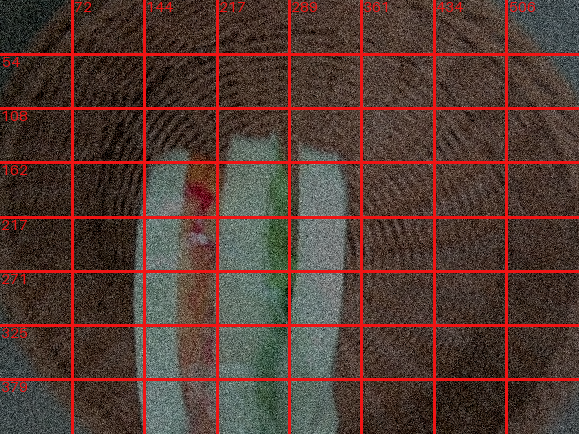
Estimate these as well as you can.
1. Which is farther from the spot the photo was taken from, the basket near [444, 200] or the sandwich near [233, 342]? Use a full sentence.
When the basket near [444, 200] and the sandwich near [233, 342] are compared by camera distance, the farther is the basket.
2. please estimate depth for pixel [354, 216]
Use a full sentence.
The distance between the lens and pixel [354, 216] is 30.1cm.
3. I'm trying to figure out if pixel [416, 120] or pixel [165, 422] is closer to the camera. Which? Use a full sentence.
Of pixel [416, 120] and pixel [165, 422], the one in front from the camera's view is pixel [165, 422].
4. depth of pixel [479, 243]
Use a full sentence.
The estimated depth of pixel [479, 243] from the camera is 29.4cm.
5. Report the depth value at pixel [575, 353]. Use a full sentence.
Pixel [575, 353] lies at roughly 25.8cm from the camera.
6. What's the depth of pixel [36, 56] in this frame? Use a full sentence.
Along the camera's viewing axis, pixel [36, 56] is 26.1cm out.
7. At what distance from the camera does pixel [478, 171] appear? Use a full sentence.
Pixel [478, 171] sits 28.5cm from the camera.
